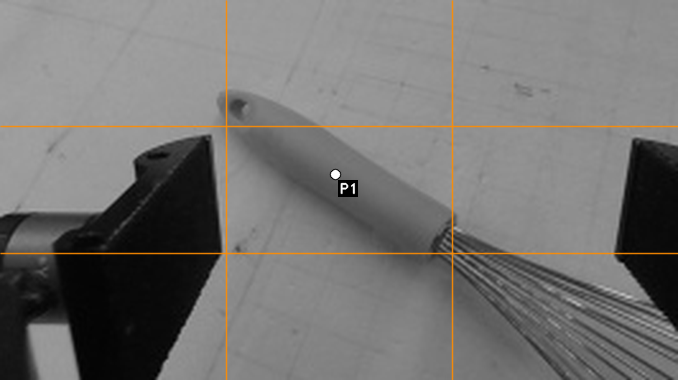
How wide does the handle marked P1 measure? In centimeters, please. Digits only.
2.3

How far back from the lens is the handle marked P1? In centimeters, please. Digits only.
22.6

